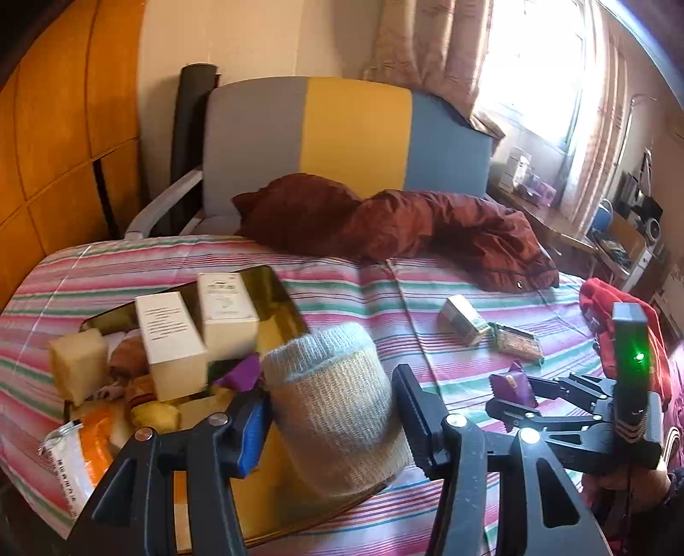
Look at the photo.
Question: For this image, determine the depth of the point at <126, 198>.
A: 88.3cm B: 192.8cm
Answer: A

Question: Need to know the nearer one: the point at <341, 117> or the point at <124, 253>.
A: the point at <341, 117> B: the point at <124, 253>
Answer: B

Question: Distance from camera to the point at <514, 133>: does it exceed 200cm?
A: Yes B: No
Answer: B

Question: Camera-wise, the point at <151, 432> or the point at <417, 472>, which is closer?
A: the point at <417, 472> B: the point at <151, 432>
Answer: B

